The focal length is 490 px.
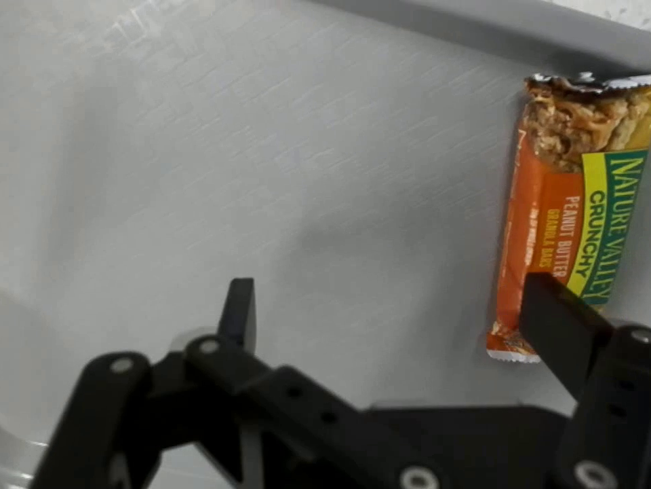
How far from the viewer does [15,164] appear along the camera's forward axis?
0.674 feet

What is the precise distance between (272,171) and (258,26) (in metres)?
0.06

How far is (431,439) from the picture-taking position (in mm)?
87

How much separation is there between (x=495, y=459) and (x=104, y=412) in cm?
6.9

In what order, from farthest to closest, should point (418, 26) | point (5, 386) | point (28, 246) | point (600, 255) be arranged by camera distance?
point (5, 386) > point (28, 246) > point (600, 255) > point (418, 26)

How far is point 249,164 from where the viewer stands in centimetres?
20.8

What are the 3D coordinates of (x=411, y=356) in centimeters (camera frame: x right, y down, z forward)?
(4.3, 5.7, 25.6)

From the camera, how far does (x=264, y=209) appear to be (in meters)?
0.22

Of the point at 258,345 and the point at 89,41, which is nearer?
the point at 89,41

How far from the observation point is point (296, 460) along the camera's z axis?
0.278ft

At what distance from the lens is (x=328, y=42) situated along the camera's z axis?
18.7cm

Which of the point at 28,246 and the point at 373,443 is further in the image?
the point at 28,246

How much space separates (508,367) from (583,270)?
0.08m

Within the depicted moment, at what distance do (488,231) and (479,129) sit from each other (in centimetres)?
4.7

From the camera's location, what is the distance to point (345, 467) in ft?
0.24

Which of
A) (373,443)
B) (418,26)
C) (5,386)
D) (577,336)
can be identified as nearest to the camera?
(373,443)

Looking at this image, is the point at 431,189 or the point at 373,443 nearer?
the point at 373,443

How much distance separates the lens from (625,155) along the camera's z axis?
0.18 m

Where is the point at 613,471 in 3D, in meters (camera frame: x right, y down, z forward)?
(0.040, 0.032, 0.072)

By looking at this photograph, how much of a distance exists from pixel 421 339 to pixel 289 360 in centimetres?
6.8

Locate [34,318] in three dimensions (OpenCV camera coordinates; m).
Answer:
(-0.147, 0.037, 0.242)

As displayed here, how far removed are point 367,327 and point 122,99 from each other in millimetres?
152

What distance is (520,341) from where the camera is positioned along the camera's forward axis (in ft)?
0.75
